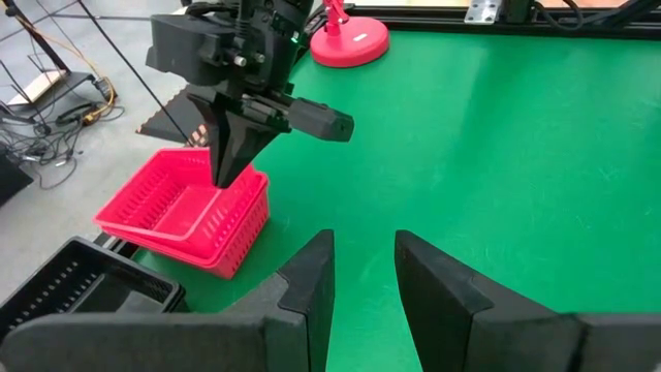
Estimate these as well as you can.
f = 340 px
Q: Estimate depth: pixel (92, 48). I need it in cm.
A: Around 306.5 centimeters.
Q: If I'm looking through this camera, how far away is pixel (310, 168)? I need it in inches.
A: Around 17.4 inches.
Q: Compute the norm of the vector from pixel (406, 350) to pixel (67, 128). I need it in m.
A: Around 2.733 meters.
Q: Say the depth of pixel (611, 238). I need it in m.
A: Around 0.315 meters.
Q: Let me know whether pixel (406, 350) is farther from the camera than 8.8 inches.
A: Yes.
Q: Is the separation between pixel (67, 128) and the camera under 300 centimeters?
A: Yes.
